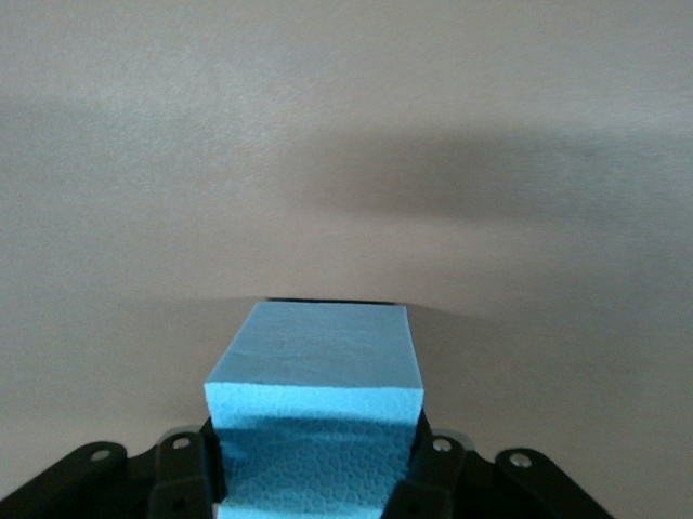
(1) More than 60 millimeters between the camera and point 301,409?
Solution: Yes.
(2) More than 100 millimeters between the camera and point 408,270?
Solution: Yes.
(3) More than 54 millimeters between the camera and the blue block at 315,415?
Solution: Yes.
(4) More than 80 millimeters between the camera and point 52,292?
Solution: Yes.
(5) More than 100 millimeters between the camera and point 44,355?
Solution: Yes.
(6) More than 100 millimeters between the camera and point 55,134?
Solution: Yes.
